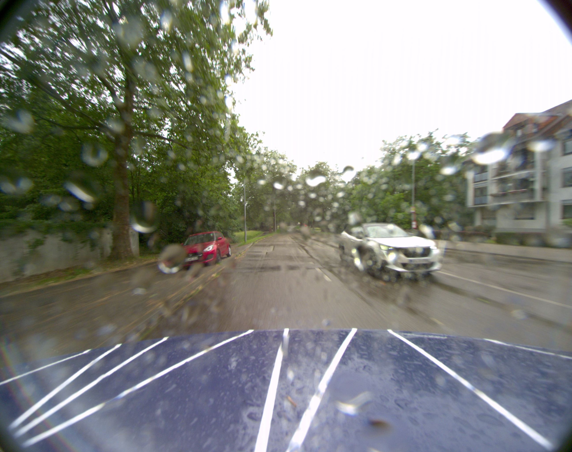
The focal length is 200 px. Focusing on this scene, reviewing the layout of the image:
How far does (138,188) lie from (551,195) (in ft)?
123

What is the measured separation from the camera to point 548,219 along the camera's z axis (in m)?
18.1

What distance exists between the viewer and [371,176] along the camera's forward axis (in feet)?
105

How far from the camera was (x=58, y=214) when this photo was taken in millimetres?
16194

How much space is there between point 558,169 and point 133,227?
34.2 metres

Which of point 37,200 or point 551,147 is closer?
point 37,200

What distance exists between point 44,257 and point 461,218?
141 feet

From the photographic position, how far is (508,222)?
2129 centimetres

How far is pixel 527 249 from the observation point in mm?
11177

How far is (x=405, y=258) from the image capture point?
5.35m

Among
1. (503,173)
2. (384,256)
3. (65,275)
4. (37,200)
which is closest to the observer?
(384,256)

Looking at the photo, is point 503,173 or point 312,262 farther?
point 503,173

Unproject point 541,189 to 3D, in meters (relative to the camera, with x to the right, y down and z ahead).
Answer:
(23.04, -3.46, 18.19)

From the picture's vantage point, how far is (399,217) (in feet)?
78.1

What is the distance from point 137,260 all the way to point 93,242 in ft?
6.80

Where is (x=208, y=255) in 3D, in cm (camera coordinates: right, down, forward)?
(-305, 106, 779)

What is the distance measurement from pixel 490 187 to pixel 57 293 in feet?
112

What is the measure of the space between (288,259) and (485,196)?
26.5 metres

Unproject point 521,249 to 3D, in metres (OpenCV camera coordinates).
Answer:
(13.28, 1.18, 11.37)

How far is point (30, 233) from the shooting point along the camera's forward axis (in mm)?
7710

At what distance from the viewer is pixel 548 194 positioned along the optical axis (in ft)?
59.2

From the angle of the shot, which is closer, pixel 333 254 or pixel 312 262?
pixel 312 262

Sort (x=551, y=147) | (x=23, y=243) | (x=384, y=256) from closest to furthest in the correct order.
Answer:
(x=384, y=256)
(x=23, y=243)
(x=551, y=147)
